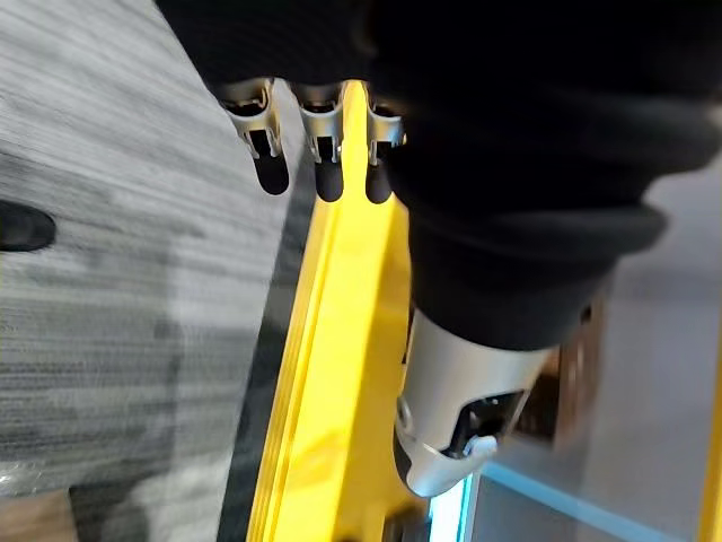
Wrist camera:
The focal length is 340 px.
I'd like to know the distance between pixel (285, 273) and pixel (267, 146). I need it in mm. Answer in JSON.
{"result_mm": 579}
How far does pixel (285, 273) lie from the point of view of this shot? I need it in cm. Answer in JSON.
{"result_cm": 70.3}
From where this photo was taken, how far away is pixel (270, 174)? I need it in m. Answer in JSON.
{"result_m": 0.160}
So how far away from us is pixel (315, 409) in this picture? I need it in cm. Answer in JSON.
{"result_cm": 51.4}
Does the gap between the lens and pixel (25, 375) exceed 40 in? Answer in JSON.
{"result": false}
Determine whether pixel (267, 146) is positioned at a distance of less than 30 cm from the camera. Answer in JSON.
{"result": true}
